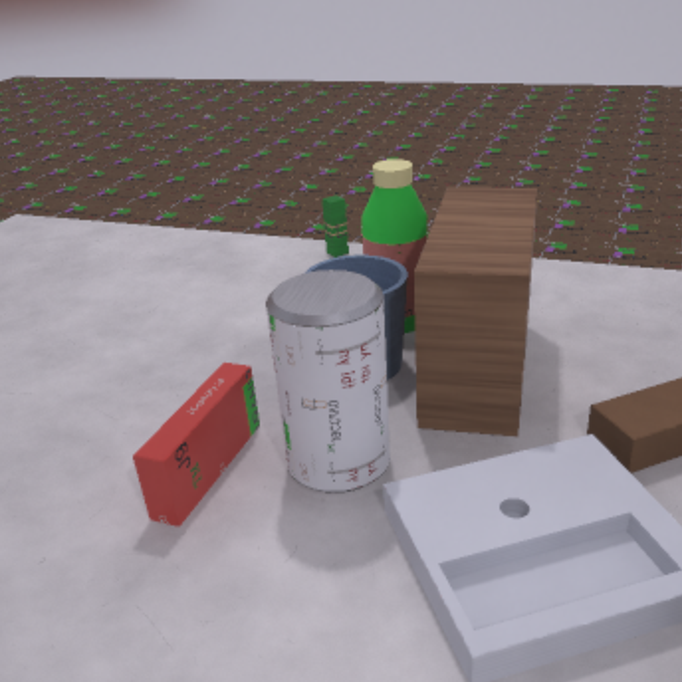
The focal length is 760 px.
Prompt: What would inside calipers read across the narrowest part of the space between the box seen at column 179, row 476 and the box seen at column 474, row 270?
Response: 0.109 meters

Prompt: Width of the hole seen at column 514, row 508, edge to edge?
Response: 0.016 meters

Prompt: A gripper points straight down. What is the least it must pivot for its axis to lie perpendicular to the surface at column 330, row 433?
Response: 90 degrees

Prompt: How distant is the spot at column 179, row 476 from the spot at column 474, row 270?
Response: 0.210 meters

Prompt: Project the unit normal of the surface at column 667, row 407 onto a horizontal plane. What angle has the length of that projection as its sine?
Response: 0 degrees

